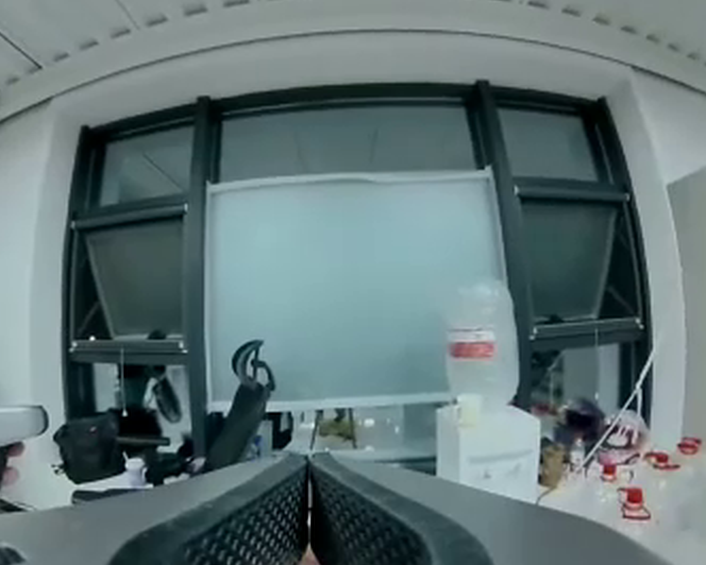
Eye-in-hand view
camera depth of the point at <190, 207> (cm): 157
distance camera to the point at <396, 7> (cm): 140
distance the point at <192, 211> to the point at <379, 275> (cm): 105
the point at <553, 234> camera depth (cm): 176
depth to the point at <192, 211> (cm): 157
the point at <94, 383> camera distance (cm): 163
